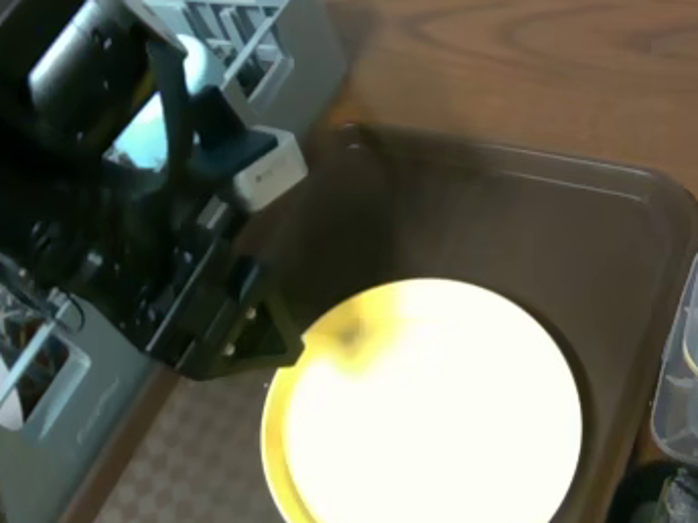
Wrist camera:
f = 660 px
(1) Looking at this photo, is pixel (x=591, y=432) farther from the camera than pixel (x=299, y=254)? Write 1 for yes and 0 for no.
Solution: 0
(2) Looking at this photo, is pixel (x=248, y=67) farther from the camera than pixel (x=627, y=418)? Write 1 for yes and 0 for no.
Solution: 1
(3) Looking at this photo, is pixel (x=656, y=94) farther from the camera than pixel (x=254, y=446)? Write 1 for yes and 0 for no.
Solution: 1
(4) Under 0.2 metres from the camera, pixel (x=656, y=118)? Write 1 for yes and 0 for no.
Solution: 0
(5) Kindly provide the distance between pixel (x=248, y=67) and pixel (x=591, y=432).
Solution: 0.349 metres
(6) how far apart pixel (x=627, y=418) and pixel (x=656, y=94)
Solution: 0.253 metres
